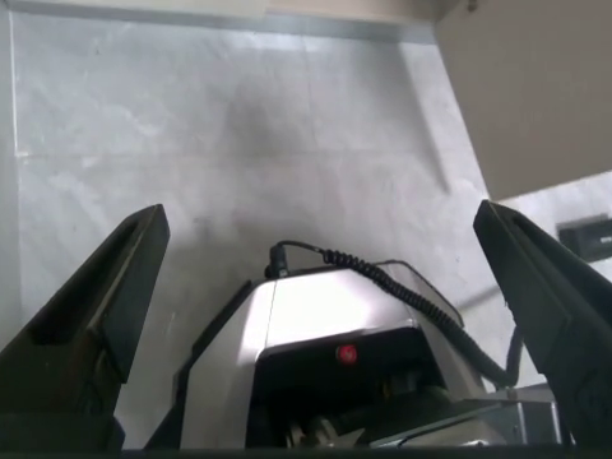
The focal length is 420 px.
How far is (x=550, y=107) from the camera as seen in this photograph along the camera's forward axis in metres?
0.737

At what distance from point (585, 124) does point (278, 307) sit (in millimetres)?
577

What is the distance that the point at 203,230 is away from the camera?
80.3 cm

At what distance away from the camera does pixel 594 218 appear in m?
1.187

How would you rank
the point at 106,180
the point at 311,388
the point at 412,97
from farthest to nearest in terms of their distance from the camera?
the point at 412,97 > the point at 106,180 > the point at 311,388

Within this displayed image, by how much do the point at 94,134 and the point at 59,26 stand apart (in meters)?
0.211

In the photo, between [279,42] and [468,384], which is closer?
[468,384]

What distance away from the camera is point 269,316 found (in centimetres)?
54.7

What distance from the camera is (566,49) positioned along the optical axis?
2.252 feet

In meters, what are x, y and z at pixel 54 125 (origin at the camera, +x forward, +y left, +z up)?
(0.730, 0.454, 0.187)

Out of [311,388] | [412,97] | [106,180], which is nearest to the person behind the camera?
[311,388]

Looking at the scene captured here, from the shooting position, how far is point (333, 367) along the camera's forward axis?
576 millimetres

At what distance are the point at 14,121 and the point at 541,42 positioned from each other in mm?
927

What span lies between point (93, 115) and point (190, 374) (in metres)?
0.521

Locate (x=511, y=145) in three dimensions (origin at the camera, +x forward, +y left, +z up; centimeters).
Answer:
(83.6, -40.9, 16.6)

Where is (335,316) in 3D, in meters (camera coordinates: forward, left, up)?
(0.580, -0.041, -0.122)

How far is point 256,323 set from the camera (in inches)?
21.26

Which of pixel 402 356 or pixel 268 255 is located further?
pixel 268 255

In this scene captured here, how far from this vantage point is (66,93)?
0.744 meters

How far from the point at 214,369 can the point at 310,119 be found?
594mm

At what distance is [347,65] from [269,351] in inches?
27.84

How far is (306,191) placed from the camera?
894 mm

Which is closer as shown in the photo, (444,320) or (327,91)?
(444,320)
